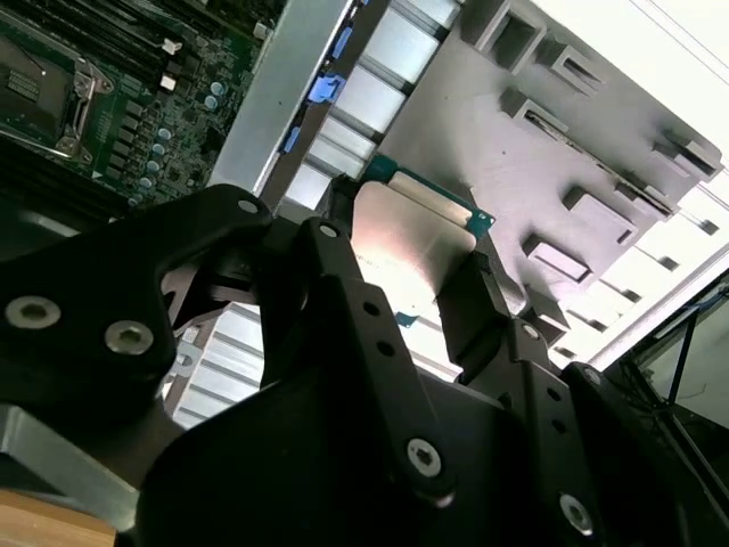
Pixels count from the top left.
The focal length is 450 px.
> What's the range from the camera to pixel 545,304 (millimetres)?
371 millimetres
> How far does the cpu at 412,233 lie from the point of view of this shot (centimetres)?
14.6 centimetres
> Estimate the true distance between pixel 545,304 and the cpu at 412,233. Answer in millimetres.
265 millimetres
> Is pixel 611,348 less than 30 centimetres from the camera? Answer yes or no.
no
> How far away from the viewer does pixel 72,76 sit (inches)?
11.2 inches
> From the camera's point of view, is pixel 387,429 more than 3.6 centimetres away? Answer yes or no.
yes
